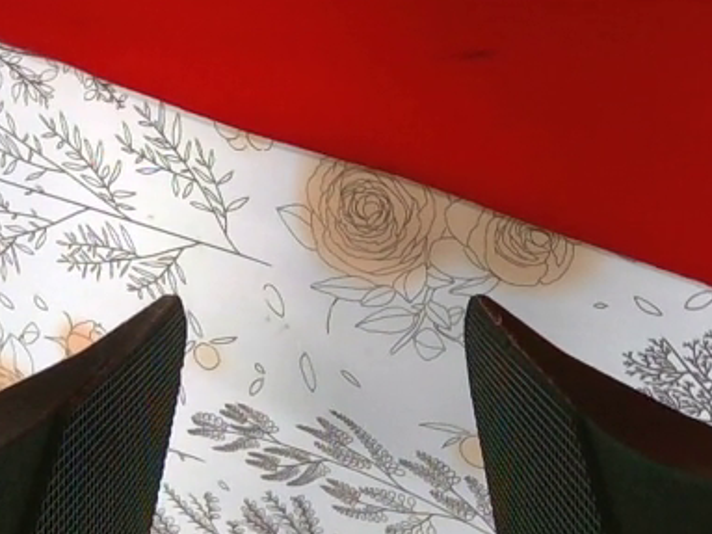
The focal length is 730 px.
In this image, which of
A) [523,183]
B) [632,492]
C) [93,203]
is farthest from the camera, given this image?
[93,203]

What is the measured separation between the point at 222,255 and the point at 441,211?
69 mm

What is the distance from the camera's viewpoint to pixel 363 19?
7.04 inches

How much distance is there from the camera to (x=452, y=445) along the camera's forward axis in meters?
0.22

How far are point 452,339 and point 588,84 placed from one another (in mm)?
78

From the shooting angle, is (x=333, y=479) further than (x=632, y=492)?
Yes

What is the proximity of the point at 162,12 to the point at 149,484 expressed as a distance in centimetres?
12.9

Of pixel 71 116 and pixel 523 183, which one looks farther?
pixel 71 116

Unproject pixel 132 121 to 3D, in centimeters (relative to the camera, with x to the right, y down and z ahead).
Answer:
(-6.7, -4.3, 21.4)

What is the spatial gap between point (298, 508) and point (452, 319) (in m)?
0.09

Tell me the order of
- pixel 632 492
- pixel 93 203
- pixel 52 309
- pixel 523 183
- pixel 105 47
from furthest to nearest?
pixel 52 309
pixel 93 203
pixel 105 47
pixel 523 183
pixel 632 492

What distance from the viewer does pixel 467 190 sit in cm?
18.9

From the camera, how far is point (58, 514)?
81mm

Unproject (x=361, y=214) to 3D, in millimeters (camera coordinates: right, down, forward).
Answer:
(1, -15, 203)

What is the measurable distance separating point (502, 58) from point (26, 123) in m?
0.15

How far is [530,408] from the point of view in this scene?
0.10 m

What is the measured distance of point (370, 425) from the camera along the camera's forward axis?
226 millimetres

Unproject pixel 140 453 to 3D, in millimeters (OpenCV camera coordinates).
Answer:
(-34, 29, 114)

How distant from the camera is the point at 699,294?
183 millimetres

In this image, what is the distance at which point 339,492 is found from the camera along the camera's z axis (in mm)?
238

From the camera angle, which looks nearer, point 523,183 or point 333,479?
point 523,183

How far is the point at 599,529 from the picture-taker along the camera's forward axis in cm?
7.7

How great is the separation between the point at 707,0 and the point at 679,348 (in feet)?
0.28
